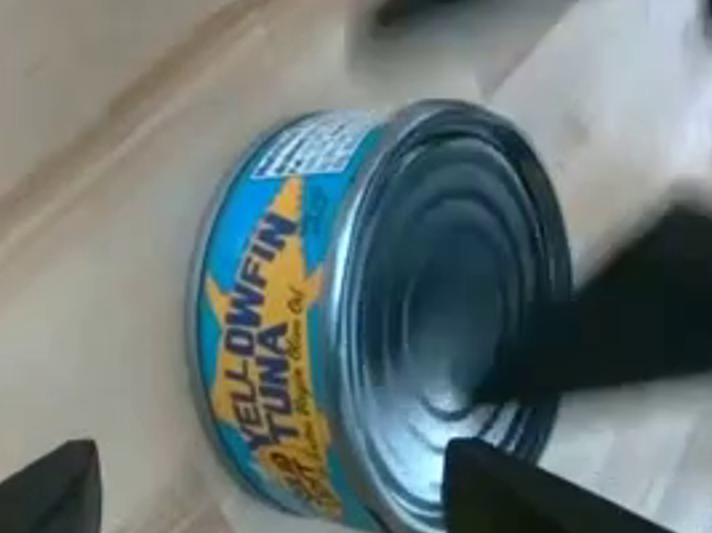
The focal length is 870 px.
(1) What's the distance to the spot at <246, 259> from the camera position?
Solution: 14 centimeters
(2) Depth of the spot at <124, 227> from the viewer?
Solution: 14 centimeters
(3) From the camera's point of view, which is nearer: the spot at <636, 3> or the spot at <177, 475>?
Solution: the spot at <177, 475>
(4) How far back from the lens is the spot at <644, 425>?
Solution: 32 centimeters
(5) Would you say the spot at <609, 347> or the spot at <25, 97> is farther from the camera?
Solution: the spot at <609, 347>
